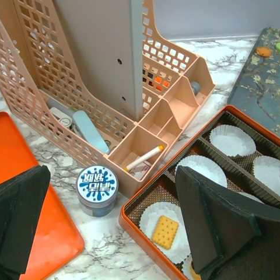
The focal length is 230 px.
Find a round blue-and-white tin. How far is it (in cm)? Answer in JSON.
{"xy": [96, 188], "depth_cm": 33.8}
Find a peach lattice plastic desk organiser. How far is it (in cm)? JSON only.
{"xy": [9, 64], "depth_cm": 32.6}
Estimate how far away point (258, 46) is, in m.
0.673
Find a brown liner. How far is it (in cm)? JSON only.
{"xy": [134, 211], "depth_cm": 38.4}
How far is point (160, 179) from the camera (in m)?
0.398
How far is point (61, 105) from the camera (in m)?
0.472
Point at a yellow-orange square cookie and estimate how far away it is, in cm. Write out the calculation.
Location: (165, 231)
Endpoints: (155, 227), (174, 236)
Span in pixels = sqrt((174 - 155)^2 + (236 - 227)^2) = 21 px
Real span ≈ 3.3 cm
Distance from the camera = focal length * real span / span in pixels = 230 * 3.3 / 21 = 36.1 cm
